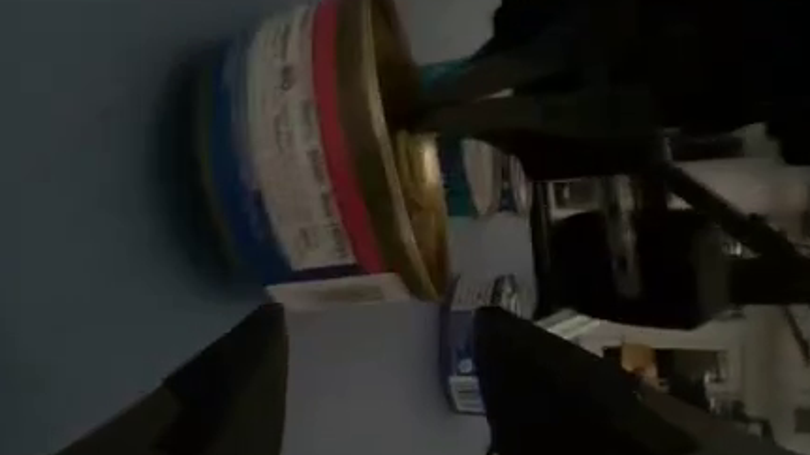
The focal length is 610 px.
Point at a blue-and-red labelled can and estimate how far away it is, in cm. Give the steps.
Pixel: (290, 207)
Opposite edges: (253, 33), (325, 306)
Span in the image = √((325 − 253)² + (306 − 33)²) = 282 px
Physical span ≈ 7.5 cm
Distance = focal length × physical span ÷ span in the image = 610 × 7.5 ÷ 282 = 16.2 cm
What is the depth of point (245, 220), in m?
0.155
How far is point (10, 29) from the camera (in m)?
0.117
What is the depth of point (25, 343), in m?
0.116
